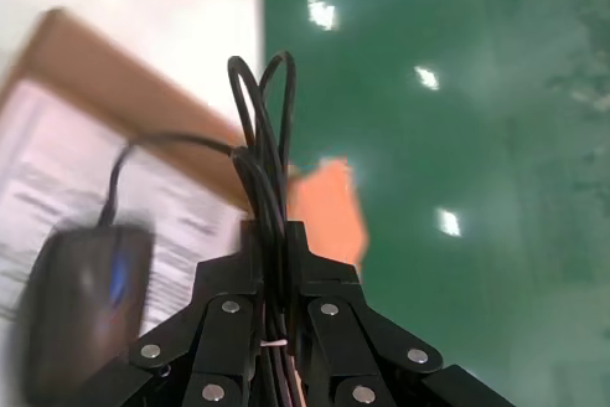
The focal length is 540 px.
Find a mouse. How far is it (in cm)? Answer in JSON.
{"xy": [83, 307], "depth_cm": 25.6}
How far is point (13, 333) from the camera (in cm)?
26.3
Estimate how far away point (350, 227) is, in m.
0.44
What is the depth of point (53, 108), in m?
0.31
